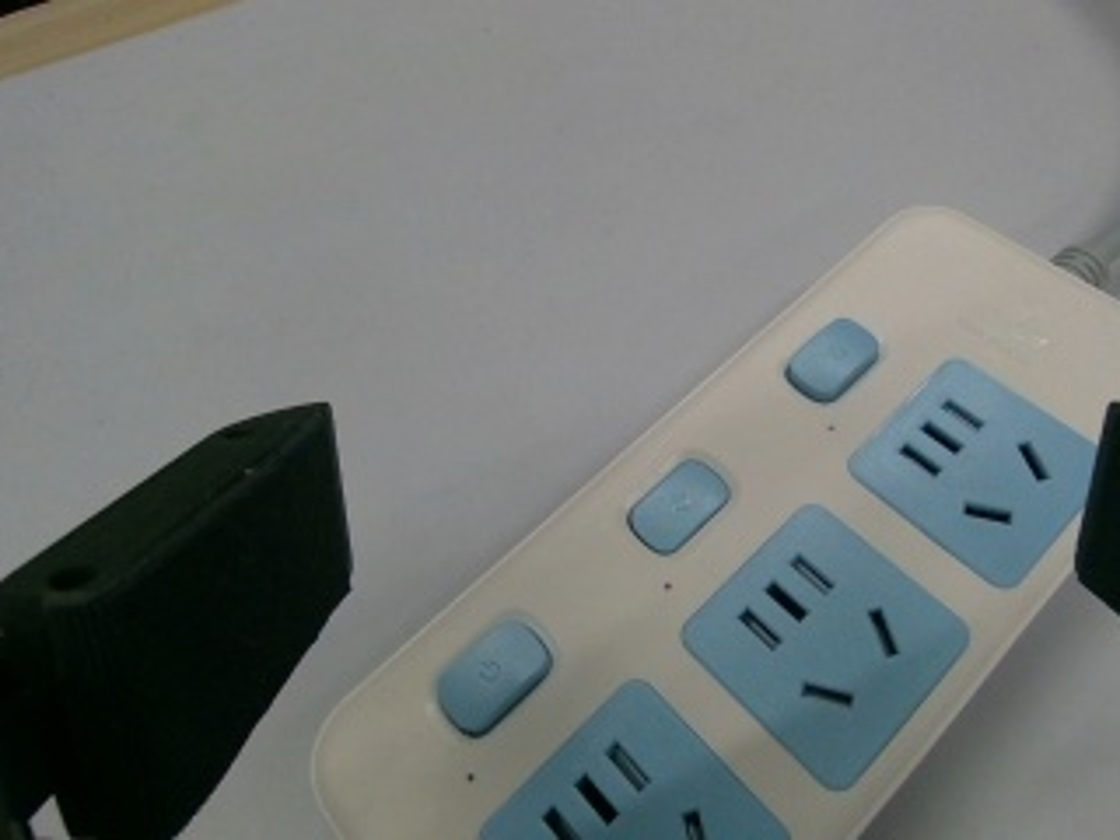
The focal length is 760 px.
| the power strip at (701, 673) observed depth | 5 inches. |
